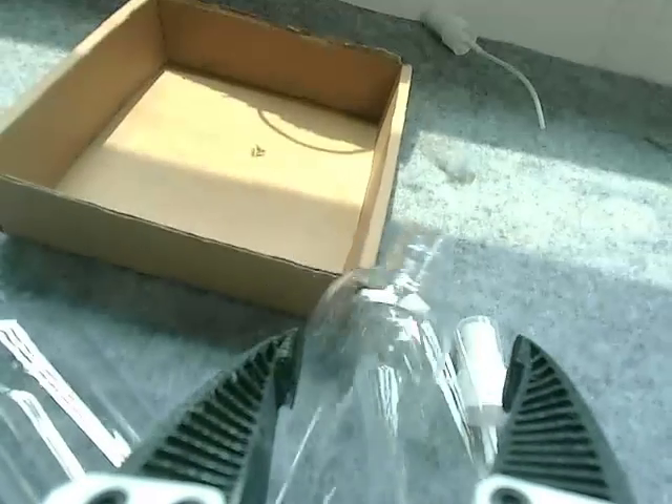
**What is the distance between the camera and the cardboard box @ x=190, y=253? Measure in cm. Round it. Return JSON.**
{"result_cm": 18}

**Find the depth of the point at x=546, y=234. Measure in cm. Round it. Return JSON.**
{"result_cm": 27}

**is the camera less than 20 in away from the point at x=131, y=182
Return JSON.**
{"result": true}

